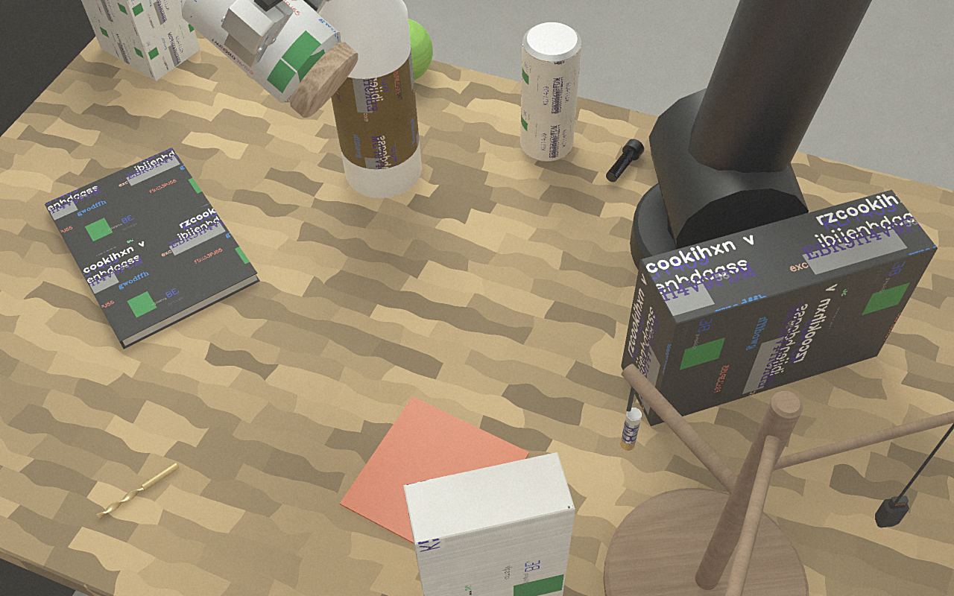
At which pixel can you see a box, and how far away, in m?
[493, 530], 0.569 m

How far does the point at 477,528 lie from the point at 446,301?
0.346 meters

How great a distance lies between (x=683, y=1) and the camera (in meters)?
2.466

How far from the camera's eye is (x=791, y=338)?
762mm

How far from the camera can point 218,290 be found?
881mm

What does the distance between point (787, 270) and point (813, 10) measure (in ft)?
0.590

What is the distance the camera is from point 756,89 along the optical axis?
0.712 m

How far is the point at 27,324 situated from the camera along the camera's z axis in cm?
87.8

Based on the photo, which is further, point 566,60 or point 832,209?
point 566,60

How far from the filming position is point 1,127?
1.156 meters

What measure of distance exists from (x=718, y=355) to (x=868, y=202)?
0.534 feet

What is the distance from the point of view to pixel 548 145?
37.79 inches

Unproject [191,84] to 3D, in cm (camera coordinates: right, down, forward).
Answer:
(-30.6, -22.9, 106.1)

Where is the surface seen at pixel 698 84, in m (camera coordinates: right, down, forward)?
(0.512, -0.493, 2.287)

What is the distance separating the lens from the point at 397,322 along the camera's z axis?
87.2 centimetres

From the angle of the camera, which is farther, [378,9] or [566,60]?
[566,60]

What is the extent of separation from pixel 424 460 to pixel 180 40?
0.562m

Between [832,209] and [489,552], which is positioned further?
[832,209]
